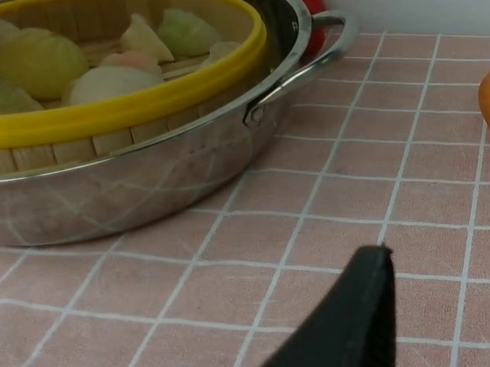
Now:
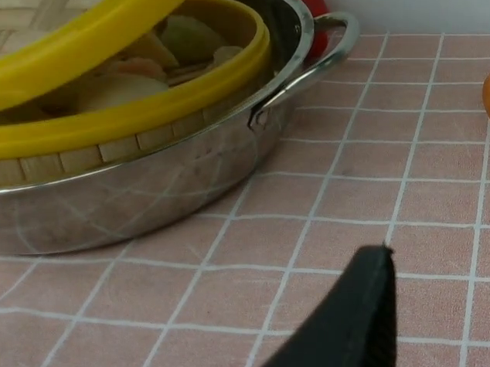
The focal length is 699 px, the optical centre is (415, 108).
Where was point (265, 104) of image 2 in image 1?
[261, 101]
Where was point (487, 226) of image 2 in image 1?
[480, 228]
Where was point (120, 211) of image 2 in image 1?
[112, 204]
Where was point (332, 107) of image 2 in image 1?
[328, 104]
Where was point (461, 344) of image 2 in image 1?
[452, 344]
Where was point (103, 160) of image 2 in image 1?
[96, 152]
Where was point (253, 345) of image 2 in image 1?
[243, 341]
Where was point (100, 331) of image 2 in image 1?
[90, 324]
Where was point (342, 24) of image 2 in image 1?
[340, 22]
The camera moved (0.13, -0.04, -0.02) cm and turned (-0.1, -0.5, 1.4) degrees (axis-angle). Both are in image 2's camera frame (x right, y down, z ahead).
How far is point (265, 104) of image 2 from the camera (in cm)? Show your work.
In image 1: (261, 101)
Lens distortion: small
Corrected for the turn = (261, 101) rotated by (0.1, 0.5, -1.4) degrees = (267, 103)
Shift in x = 267 - 265 = 2 px, too small to triangulate
Depth by eye ≈ 34.3 cm
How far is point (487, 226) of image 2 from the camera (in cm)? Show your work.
In image 1: (480, 228)
Lens distortion: small
Corrected for the turn = (480, 228) rotated by (0.1, 0.5, -1.4) degrees = (489, 225)
Shift in x = 489 - 487 = 2 px, too small to triangulate
Depth by eye ≈ 35.1 cm
